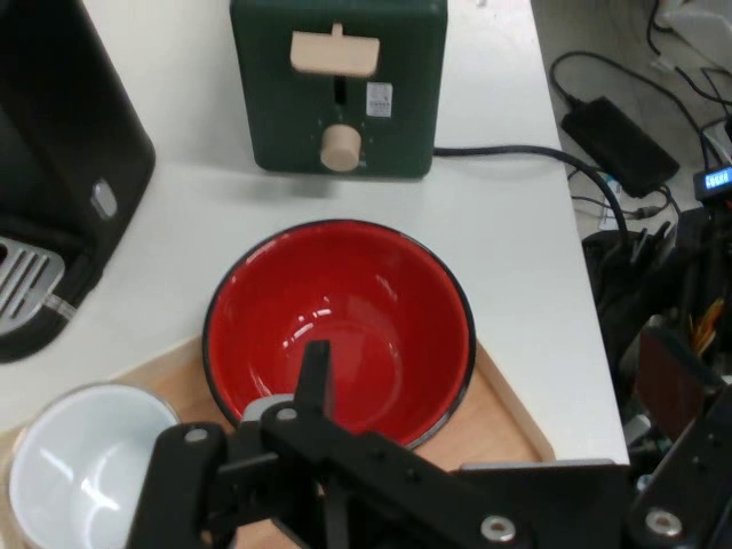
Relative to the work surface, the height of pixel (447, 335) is 2.0 inches.
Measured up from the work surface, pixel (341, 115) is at 2.9 inches.
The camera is 16.8 inches above the work surface.
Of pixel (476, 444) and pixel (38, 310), pixel (38, 310) is higher.
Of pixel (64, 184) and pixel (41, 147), pixel (41, 147) is higher.
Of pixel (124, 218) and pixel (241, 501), pixel (241, 501) is higher.
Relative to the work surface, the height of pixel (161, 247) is 0.0 inches.
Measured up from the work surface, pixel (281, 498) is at 11.3 inches.
